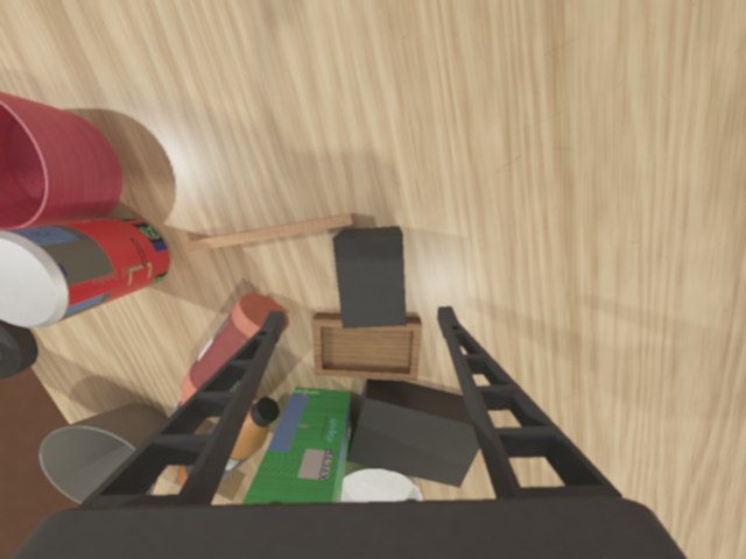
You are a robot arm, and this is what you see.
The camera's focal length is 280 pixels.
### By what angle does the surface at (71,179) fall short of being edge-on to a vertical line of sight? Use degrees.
1

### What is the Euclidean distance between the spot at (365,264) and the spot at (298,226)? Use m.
0.08

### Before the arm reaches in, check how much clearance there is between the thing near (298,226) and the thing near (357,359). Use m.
0.09

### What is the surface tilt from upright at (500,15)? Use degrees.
90

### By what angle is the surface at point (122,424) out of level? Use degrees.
68

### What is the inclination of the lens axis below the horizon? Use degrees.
73

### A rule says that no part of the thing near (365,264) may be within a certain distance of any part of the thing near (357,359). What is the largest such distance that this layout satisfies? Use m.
0.01

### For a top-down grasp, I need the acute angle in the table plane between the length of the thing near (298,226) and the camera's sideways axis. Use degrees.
10

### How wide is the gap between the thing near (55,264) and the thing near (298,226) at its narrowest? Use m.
0.03

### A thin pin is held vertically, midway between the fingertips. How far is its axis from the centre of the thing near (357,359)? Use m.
0.09

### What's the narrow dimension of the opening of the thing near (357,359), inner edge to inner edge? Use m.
0.05

